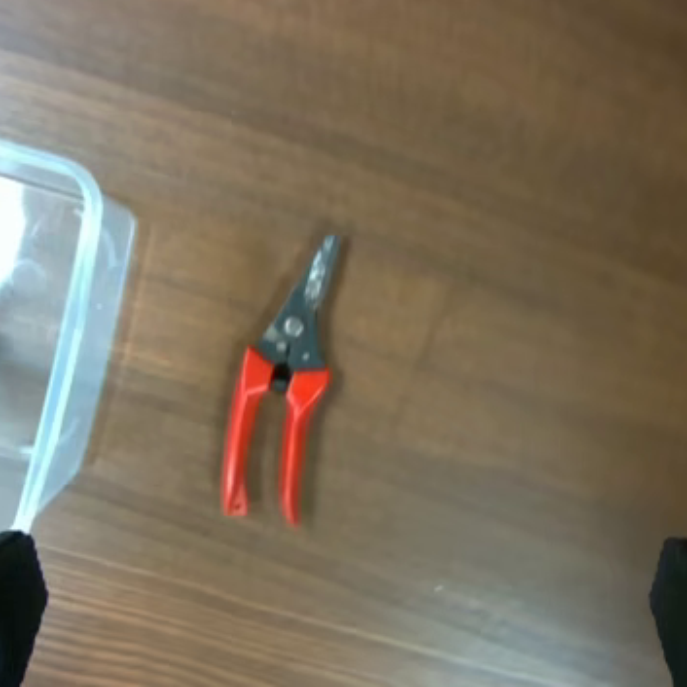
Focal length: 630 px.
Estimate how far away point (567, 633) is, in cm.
39.4
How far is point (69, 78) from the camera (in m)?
0.352
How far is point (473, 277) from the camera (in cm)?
37.2
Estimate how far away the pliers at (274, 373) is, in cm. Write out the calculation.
Real size ~ 4.8 cm
Edges: (242, 366), (325, 385)
Apparent size = sqrt((325 - 242)**2 + (385 - 366)**2) = 85 px
Depth = focal length * real size / apparent size = 630 * 4.8 / 85 = 35.6 cm
